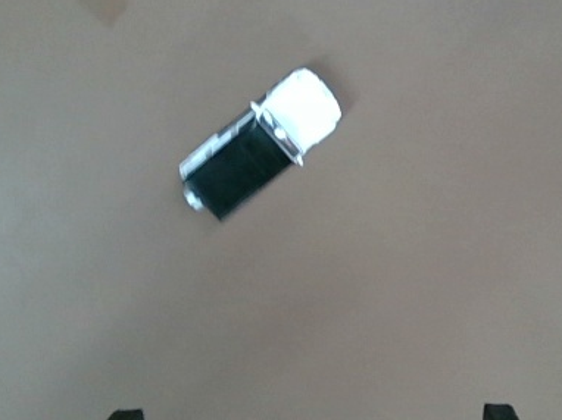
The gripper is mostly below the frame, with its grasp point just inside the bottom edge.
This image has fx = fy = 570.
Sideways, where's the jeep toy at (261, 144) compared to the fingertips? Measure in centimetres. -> Left 5.7 centimetres
